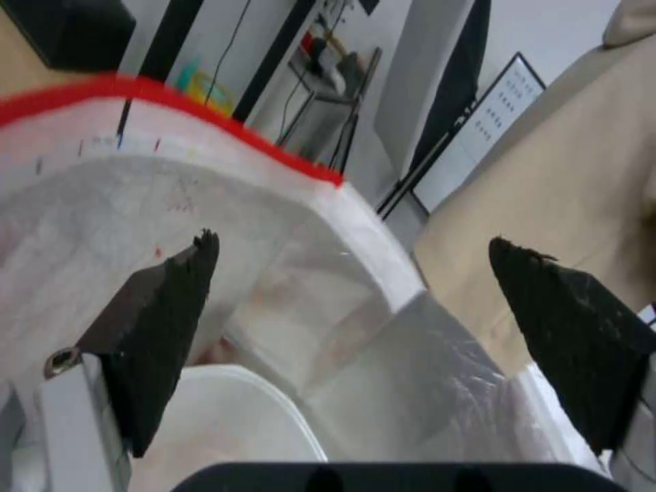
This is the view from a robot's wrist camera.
> In this image, which is closer: the spot at 531,146 or the spot at 158,54?
The spot at 531,146.
> Depth estimate for the spot at 604,149, please. (Unit: centimeters)
Around 56 cm.
> Depth of the spot at 337,78 from the viewer, in centimeters?
Around 195 cm.
> Let me know the depth of the spot at 363,175. (Unit: centimeters)
Around 266 cm.
> Check if the spot at 449,223 is closer to camera than the spot at 524,315. Yes or no?
No.
> Report the point-to-point distance between the spot at 363,175 and the spot at 524,315. (Unit: centimeters)
Around 259 cm.
